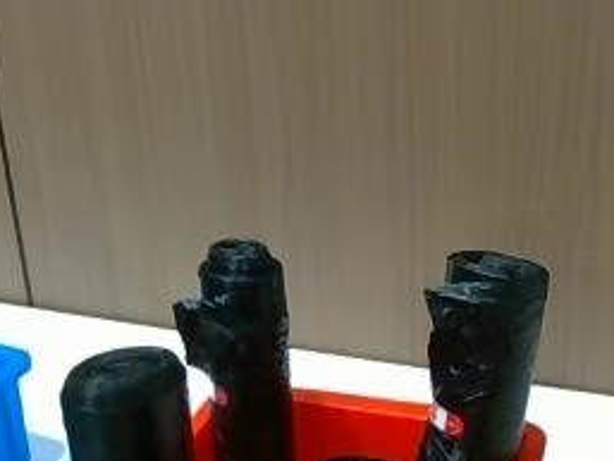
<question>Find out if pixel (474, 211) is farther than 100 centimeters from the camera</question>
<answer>No.</answer>
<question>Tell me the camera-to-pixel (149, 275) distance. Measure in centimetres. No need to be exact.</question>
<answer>About 73 centimeters.</answer>
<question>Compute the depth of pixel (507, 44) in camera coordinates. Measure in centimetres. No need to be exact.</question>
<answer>About 56 centimeters.</answer>
